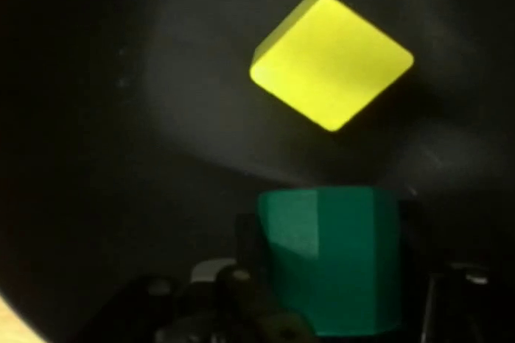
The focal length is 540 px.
the green block at pixel <337, 257> est. width ... 3 cm
measured depth of the green block at pixel <337, 257> ... 13 cm
